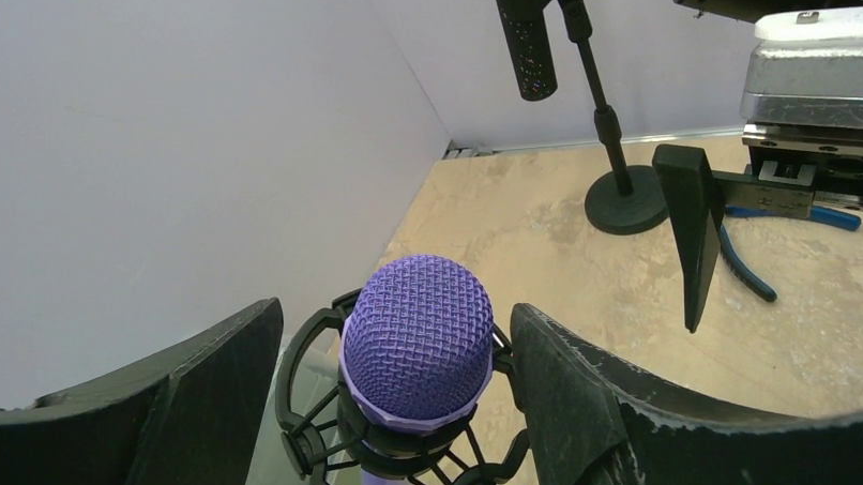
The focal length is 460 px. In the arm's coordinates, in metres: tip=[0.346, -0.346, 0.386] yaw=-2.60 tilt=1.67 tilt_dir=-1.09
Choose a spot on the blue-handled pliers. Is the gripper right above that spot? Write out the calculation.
Blue-handled pliers: at (744, 274)
Going straight down, the gripper lands at: (395, 312)
Offset right in the image ≈ 0.183 m
Offset up in the image ≈ 0.217 m
Image right, in the arm's axes = (cos(yaw), sin(yaw)) = (cos(-2.60), sin(-2.60)) = (-0.857, -0.516)
Image up, in the arm's axes = (-sin(yaw), cos(yaw)) = (0.516, -0.857)
Move = offset right * image right + offset up * image up = 0.183 * (-0.857, -0.516) + 0.217 * (0.516, -0.857) = (-0.045, -0.280) m
Target = tip + move = (0.346, -0.346) + (-0.045, -0.280) = (0.301, -0.626) m
Distance to move = sqrt((-0.045)^2 + (-0.280)^2) = 0.284 m
Lined up (within 0.02 m)? 0.284 >= 0.02, so no
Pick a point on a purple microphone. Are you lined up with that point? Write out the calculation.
Purple microphone: at (417, 368)
Going straight down, the gripper lands at: (395, 312)
Offset right in the image ≈ 0.009 m
Offset up in the image ≈ -0.024 m
Image right, in the arm's axes = (cos(yaw), sin(yaw)) = (cos(-2.60), sin(-2.60)) = (-0.857, -0.516)
Image up, in the arm's axes = (-sin(yaw), cos(yaw)) = (0.516, -0.857)
Move = offset right * image right + offset up * image up = 0.009 * (-0.857, -0.516) + (-0.024) * (0.516, -0.857) = (-0.020, 0.016) m
Target = tip + move = (0.346, -0.346) + (-0.020, 0.016) = (0.326, -0.330) m
Distance to move = sqrt((-0.020)^2 + 0.016^2) = 0.026 m
Lined up (within 0.02 m)? 0.026 >= 0.02, so no
